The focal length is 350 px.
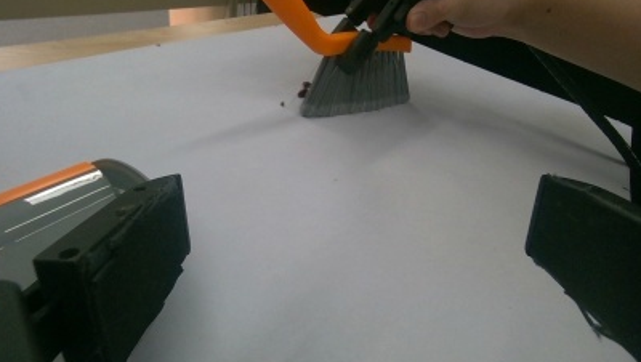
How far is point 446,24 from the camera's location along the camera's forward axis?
0.332 meters

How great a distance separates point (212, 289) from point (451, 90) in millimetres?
413

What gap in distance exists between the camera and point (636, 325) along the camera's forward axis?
0.063 m

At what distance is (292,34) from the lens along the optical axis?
1.739 ft

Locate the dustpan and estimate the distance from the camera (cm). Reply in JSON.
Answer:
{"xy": [37, 205], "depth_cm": 19.4}

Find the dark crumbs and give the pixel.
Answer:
(302, 90)

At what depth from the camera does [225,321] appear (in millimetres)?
170

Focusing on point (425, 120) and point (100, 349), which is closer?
point (100, 349)

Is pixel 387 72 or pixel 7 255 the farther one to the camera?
pixel 387 72

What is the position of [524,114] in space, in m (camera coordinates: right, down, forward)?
(0.270, -0.088, 0.456)

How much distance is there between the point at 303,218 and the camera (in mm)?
235

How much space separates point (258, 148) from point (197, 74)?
0.142 m

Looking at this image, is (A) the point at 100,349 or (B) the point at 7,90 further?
(B) the point at 7,90

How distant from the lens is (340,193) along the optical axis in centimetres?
26.2

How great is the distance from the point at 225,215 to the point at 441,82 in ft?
1.276

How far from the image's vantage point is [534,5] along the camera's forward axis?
315mm

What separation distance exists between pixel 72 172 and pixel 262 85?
8.20 inches

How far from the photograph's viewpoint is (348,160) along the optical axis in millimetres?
296

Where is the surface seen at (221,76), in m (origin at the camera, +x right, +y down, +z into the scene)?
(-0.106, -0.113, 0.376)
